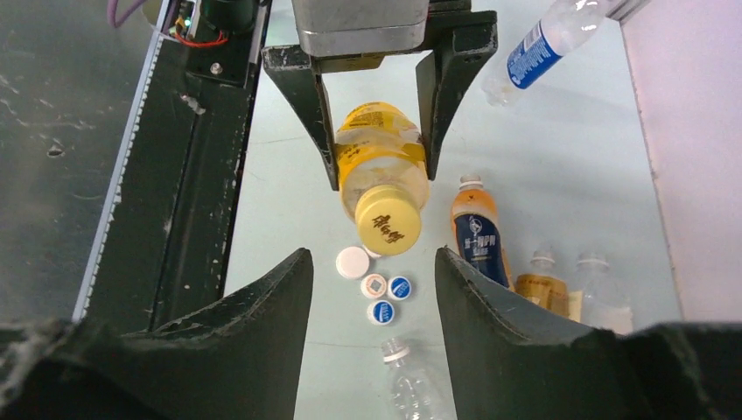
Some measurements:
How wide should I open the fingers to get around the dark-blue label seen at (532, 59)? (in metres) About 0.068 m.
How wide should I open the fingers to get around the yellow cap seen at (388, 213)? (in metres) About 0.029 m.
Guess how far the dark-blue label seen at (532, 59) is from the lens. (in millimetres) About 516 mm.
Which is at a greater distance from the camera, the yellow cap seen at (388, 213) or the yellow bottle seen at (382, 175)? The yellow bottle.
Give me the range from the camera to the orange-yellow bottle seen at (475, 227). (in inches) About 18.6 in.
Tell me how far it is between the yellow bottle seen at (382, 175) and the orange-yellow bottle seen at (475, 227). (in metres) About 0.302 m.
